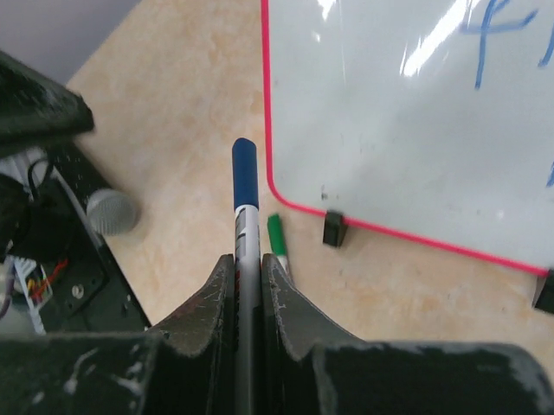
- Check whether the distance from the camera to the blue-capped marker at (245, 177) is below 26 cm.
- yes
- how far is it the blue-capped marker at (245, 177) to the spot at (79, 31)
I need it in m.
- About 0.590 m.
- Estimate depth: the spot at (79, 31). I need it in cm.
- Maybe 59.5 cm.
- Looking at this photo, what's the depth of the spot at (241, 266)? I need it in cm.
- About 11.9 cm from the camera.
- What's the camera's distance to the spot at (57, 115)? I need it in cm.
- Close to 16.6 cm.
